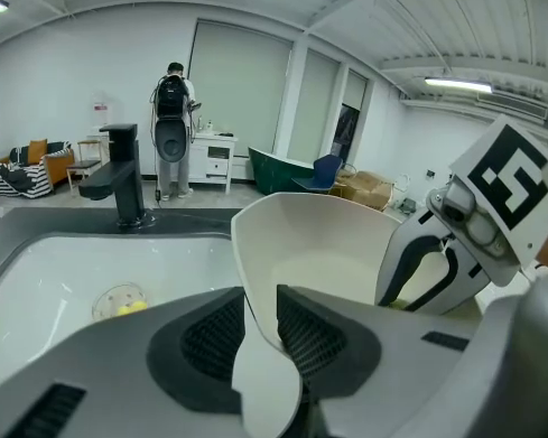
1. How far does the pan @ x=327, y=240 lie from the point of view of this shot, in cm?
about 31.1 centimetres
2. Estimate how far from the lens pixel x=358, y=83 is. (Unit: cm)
about 281.6 centimetres
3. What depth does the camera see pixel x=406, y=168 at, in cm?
about 372.2 centimetres
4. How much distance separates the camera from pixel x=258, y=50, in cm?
about 195.5 centimetres
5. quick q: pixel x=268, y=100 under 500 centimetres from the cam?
yep
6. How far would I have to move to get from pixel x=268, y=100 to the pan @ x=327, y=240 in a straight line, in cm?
about 296.4 centimetres
